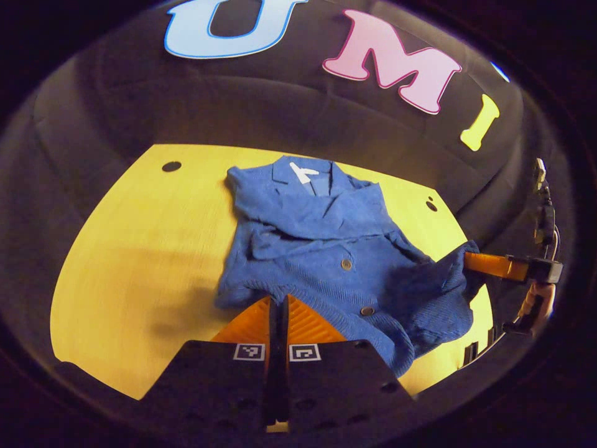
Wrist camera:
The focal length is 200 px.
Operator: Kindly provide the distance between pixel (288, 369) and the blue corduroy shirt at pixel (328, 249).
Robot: Around 12.0 in.
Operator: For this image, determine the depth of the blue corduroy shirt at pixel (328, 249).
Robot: Around 14.0 in.
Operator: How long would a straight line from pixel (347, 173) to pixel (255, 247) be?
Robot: Around 16.8 in.
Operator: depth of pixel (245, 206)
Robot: Around 14.0 in.
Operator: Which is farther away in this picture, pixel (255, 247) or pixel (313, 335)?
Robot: Pixel (255, 247).
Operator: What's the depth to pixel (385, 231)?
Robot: Around 16.8 in.
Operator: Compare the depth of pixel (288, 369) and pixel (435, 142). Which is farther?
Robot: Pixel (435, 142).
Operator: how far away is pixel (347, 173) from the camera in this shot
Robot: Around 23.5 in.
